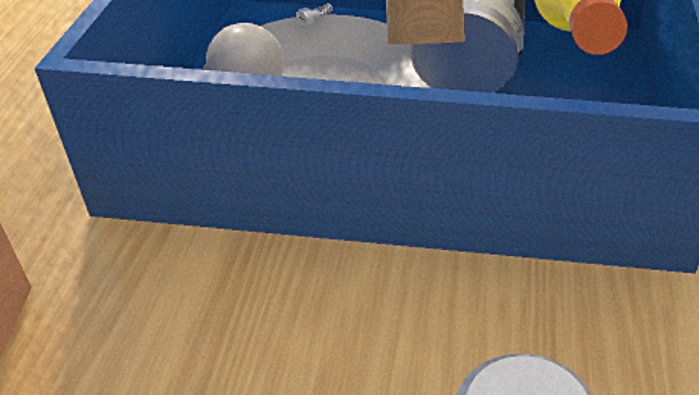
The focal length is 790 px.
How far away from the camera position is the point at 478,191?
0.471 meters

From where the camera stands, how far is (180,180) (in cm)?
51.2

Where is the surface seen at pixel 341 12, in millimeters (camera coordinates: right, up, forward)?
(-8, 171, 727)

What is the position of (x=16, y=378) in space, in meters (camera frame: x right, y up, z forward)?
(-0.182, -0.099, 0.462)

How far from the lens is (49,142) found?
61.2 cm

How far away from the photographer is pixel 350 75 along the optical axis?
0.647 meters

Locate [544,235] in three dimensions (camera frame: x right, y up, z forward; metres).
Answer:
(0.122, -0.024, 0.486)

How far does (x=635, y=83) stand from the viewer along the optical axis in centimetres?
62.9

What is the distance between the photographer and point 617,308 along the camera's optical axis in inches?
18.48

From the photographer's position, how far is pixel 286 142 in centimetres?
47.3

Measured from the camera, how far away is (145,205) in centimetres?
53.4

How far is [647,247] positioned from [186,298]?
0.285m

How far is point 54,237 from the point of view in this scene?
21.26 inches
